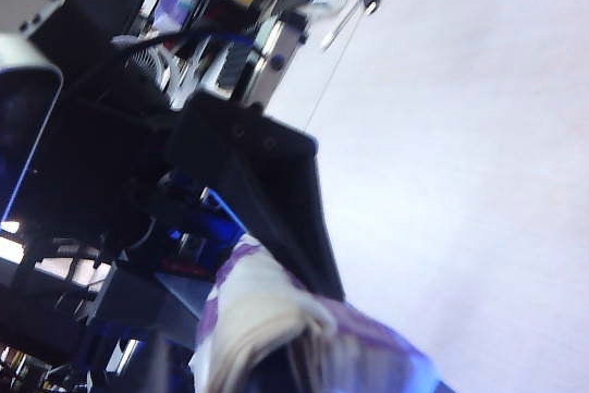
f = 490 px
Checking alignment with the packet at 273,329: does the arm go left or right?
Right, no doubt.
